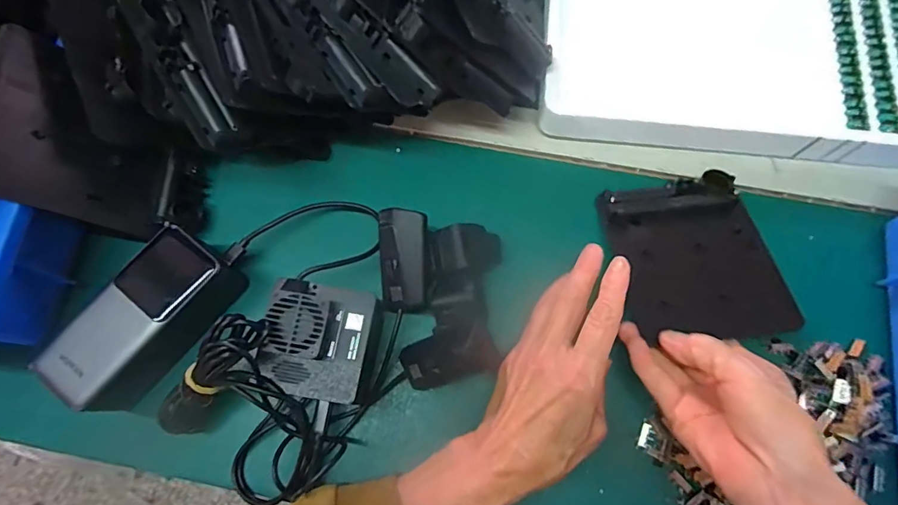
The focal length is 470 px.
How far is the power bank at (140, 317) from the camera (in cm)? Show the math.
Edge pixels: (212, 250), (65, 403)
Real size ≈ 14.9 cm
Size in the image = √((212 - 65)² + (403 - 250)²) = 212 px
Distance = focal length × real size / size in the image = 470 × 14.9 / 212 = 33.0 cm
